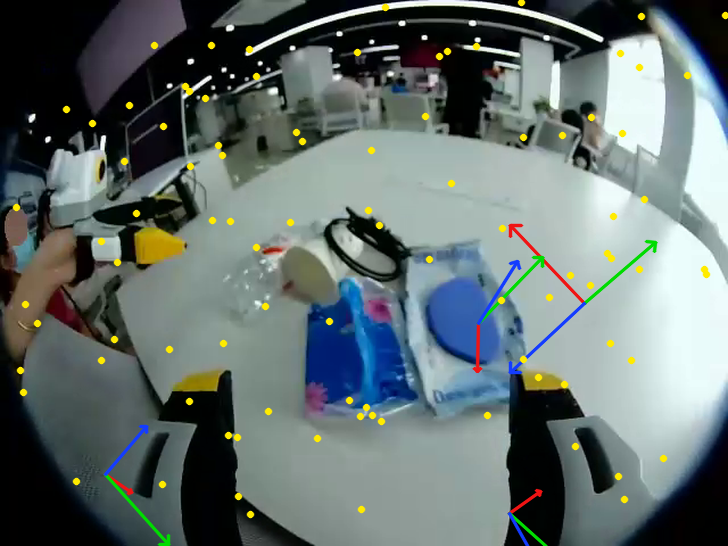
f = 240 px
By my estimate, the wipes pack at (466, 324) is 22.1 cm from the camera.
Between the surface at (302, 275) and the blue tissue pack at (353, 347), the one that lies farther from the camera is the surface at (302, 275).
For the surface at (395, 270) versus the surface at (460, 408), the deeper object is the surface at (395, 270).
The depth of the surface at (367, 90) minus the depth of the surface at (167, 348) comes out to 231.7 cm.
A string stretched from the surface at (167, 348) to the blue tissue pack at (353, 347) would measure 26.6 cm.
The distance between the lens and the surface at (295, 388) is 20.1 cm.
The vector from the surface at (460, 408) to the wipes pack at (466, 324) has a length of 9.1 cm.
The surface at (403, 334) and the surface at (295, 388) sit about 11.8 cm from each other.
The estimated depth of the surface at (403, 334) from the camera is 23.1 cm.
